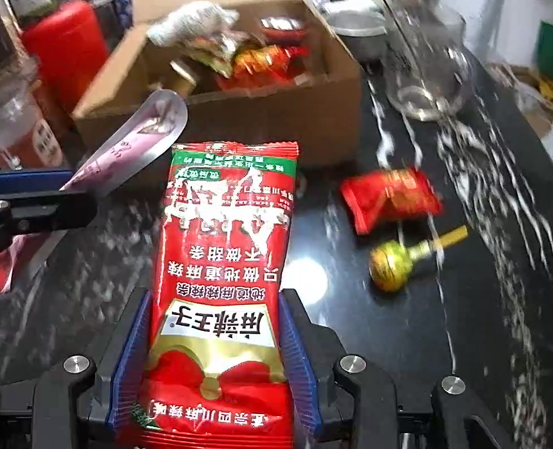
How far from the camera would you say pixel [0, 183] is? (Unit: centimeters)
12.8cm
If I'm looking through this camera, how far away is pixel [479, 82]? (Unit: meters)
0.399m
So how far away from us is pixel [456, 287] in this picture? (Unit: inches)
8.7in
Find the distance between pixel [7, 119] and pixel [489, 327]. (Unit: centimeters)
42.8cm
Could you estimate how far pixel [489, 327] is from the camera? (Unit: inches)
7.8in
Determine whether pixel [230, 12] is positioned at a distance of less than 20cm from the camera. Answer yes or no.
no
